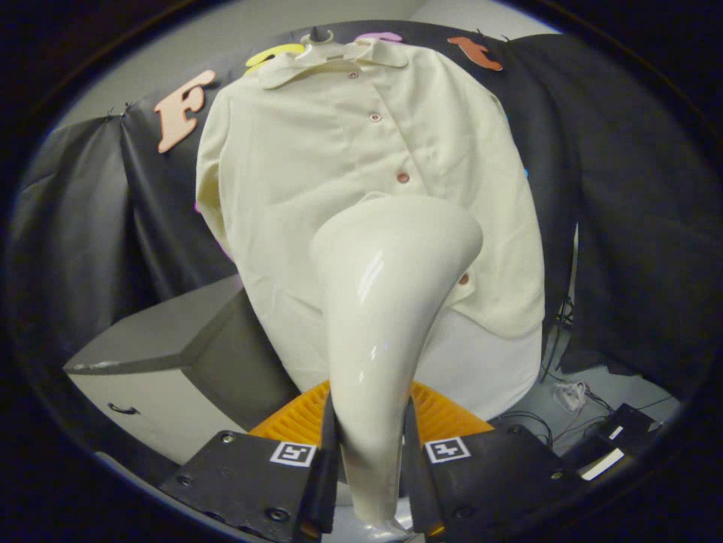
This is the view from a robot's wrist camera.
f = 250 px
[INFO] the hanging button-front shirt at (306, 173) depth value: 28 centimeters
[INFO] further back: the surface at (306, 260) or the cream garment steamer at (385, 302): The surface at (306, 260)
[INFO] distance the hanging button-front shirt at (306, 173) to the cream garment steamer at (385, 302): 24 centimeters
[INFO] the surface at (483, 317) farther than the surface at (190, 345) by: 13 centimeters
